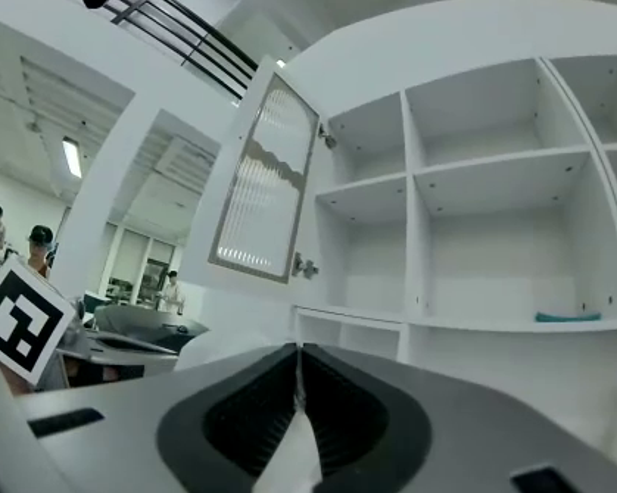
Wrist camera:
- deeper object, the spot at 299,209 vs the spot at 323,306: spot at 299,209
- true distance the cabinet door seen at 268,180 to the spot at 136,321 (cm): 74.1
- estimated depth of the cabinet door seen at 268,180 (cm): 51.8
